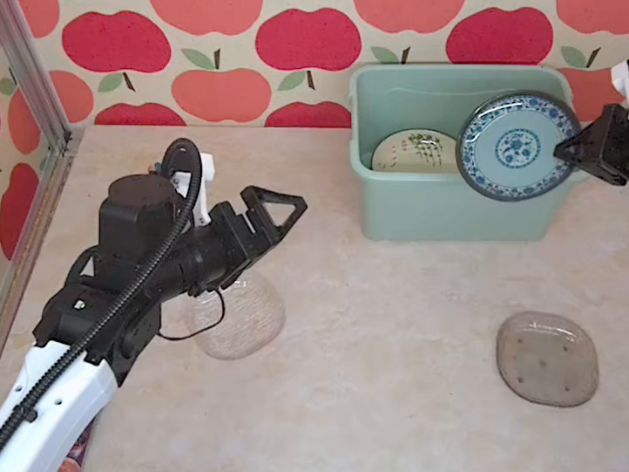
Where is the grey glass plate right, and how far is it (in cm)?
(544, 357), 94.1 cm
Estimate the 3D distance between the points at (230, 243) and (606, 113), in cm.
41.2
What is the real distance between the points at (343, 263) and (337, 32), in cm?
39.8
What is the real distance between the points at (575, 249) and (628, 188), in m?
0.42
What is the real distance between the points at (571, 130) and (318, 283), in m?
0.47
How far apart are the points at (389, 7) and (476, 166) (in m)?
0.41
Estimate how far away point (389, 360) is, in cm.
94.4
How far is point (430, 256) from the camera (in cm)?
105.7
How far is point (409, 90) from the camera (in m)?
1.10
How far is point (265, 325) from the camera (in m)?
0.98
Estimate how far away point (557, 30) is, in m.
1.11
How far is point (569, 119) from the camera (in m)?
0.77
